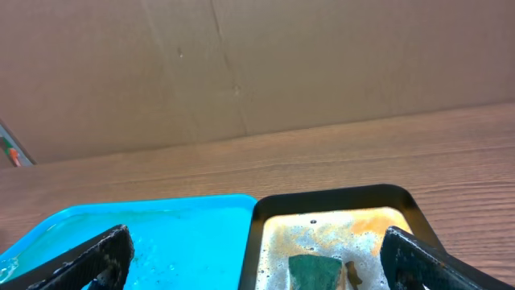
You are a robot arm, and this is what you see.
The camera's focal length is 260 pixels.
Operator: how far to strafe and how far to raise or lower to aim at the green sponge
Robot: Jog 5.8 centimetres to the right and 14.3 centimetres down.
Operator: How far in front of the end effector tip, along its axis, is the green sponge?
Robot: 10.6 centimetres or so.
